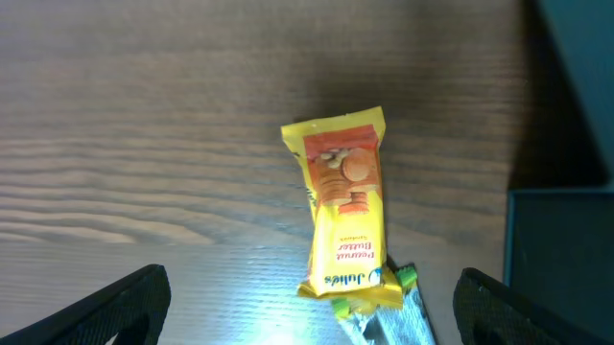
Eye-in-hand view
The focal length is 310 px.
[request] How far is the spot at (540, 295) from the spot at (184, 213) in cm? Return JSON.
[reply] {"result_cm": 22.7}
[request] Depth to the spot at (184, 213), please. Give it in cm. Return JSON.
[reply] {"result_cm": 22.6}
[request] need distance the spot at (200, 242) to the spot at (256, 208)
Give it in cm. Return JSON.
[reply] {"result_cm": 4.8}
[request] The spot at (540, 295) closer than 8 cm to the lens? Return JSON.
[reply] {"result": false}
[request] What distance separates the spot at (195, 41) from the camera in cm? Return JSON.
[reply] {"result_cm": 23.2}
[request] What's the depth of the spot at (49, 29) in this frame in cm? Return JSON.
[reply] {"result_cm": 24.7}
